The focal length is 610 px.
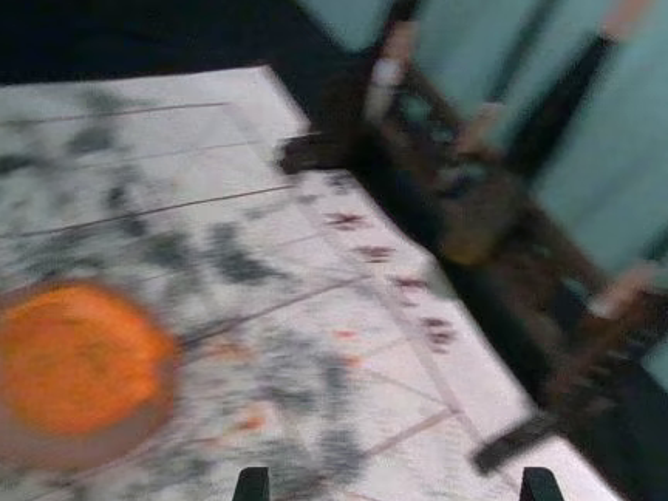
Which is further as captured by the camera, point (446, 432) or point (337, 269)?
point (337, 269)

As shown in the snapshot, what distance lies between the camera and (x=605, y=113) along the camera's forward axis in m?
0.413

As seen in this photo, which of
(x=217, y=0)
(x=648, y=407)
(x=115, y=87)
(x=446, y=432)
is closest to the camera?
(x=446, y=432)

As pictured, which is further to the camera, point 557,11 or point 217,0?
point 217,0

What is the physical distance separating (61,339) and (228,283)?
100 millimetres

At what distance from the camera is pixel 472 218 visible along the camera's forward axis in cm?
32.4

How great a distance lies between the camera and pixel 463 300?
40.5 cm

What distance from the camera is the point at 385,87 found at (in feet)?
1.308

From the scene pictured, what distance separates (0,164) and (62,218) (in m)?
0.055

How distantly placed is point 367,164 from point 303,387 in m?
0.219

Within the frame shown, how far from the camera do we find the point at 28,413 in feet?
0.873

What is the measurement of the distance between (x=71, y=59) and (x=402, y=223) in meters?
0.275

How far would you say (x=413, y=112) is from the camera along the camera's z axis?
0.446m

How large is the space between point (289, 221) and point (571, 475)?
9.34 inches

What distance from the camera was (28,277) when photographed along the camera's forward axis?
0.331 m

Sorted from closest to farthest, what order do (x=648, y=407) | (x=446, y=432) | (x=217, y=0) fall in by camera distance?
(x=446, y=432) < (x=648, y=407) < (x=217, y=0)

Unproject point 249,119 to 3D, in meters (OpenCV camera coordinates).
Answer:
(-0.065, -0.101, 0.485)

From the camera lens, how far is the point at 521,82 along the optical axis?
45.3 cm

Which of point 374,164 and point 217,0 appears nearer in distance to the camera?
point 374,164

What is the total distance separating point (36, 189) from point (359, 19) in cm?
34.7

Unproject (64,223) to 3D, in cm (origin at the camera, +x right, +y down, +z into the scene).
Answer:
(-15.7, -1.5, 36.4)

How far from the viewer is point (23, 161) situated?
15.31 inches

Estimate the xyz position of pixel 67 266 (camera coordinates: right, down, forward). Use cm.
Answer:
(-14.7, 0.9, 34.3)
